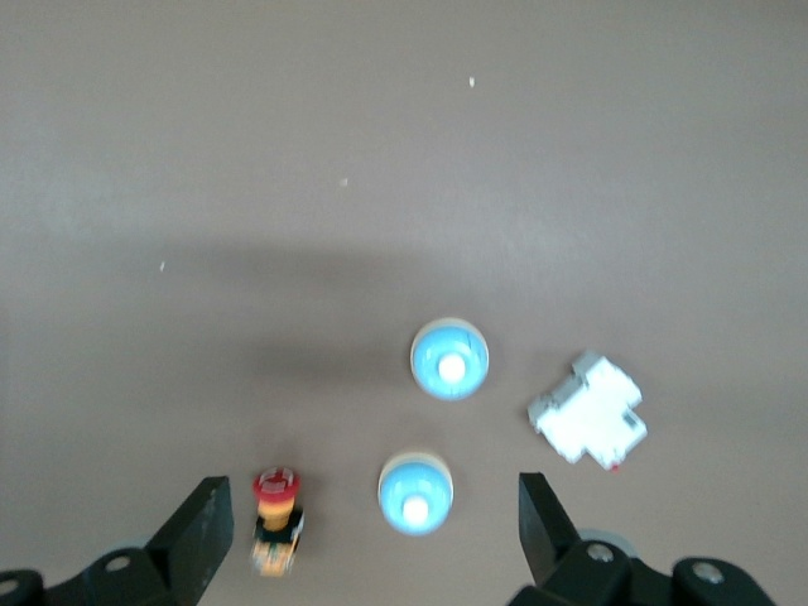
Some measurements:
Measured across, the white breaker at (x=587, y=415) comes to 7.9 centimetres.
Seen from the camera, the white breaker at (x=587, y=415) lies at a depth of 37.6 centimetres.
